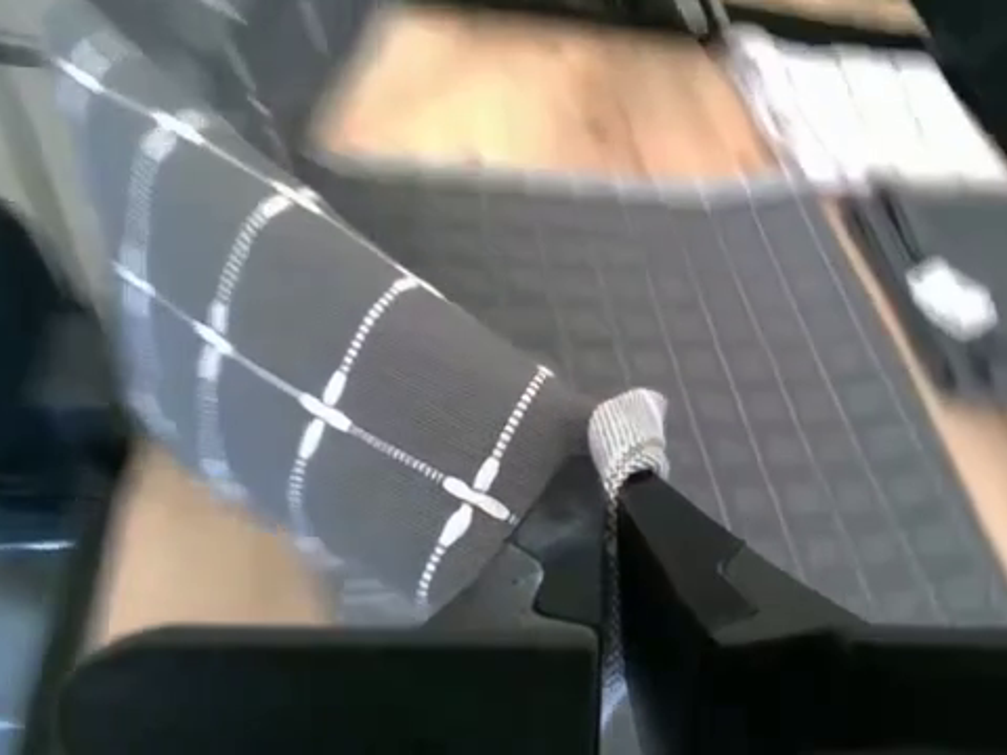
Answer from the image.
### Measure the width of the white paper tag located at x=953, y=300 from the image. (Unit: millimetres) Return JSON.
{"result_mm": 68}

